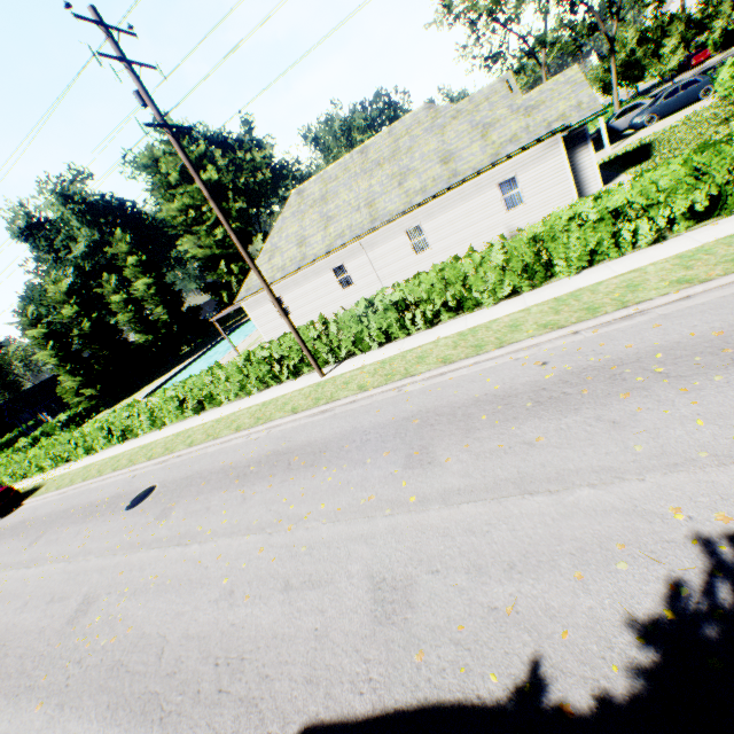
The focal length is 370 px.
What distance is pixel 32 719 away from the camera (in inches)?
246

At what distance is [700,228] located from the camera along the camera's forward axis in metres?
9.31

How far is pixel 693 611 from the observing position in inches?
133

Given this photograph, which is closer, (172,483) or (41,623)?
(41,623)

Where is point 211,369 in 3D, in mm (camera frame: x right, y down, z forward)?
(-7205, 133, 17016)

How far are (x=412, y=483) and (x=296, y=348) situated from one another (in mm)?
8979

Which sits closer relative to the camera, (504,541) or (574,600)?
(574,600)

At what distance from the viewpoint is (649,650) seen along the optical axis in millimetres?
3305

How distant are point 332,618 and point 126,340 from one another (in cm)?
4511

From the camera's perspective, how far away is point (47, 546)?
42.3ft

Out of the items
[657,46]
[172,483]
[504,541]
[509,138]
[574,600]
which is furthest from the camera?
[657,46]

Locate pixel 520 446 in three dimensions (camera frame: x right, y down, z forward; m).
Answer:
(2.56, 1.33, 6.13)

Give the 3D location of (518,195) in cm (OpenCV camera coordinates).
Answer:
(757, -854, 1828)

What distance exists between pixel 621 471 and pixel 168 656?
24.6 feet

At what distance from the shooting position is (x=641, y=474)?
472 cm

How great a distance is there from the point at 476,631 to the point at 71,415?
4576 centimetres

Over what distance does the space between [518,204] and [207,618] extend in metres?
20.3

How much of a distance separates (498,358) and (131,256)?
51948mm

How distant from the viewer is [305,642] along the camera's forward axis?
16.4 ft

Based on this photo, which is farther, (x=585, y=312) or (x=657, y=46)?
(x=657, y=46)

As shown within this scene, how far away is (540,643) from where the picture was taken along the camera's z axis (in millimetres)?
3732

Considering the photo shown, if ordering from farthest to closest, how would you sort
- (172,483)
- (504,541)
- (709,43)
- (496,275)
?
(709,43), (172,483), (496,275), (504,541)

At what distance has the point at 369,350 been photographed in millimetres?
13586
